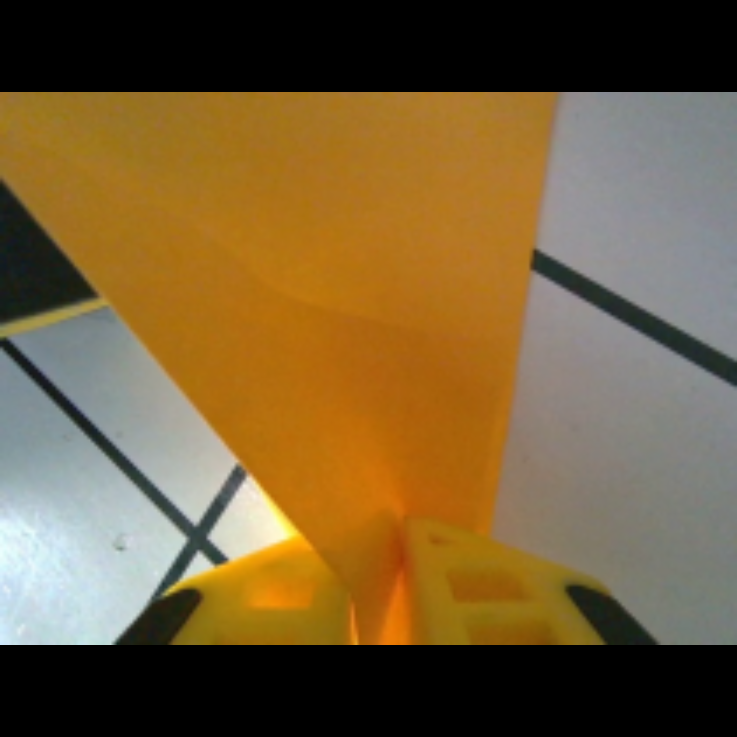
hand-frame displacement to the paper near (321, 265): 1 cm left, 5 cm up and 4 cm forward
